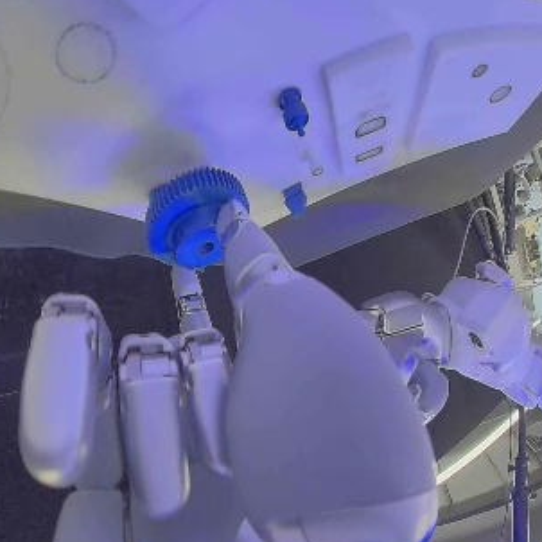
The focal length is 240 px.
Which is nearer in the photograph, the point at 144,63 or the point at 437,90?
the point at 144,63

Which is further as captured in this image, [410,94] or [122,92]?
[410,94]

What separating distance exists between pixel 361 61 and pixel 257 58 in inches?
2.23

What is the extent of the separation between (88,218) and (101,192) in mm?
34

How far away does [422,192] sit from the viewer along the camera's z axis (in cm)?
36.4

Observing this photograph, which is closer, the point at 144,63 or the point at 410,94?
the point at 144,63

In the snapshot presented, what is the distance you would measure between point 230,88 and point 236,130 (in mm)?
31

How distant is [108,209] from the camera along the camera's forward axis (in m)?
0.164

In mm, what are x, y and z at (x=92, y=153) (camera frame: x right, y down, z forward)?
(-100, -57, 111)

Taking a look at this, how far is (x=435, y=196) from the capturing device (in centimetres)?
40.0

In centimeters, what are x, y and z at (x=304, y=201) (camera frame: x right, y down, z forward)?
(3.3, -5.5, 23.7)

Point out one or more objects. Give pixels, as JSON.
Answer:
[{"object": "blue gear", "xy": [198, 214]}]

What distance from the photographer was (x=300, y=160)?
8.00 inches

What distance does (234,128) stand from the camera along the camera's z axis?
0.144 metres

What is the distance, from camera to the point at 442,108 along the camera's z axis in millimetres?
153

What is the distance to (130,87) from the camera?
8.9 cm

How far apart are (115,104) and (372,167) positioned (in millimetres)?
228

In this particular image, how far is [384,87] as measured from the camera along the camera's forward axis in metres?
0.131
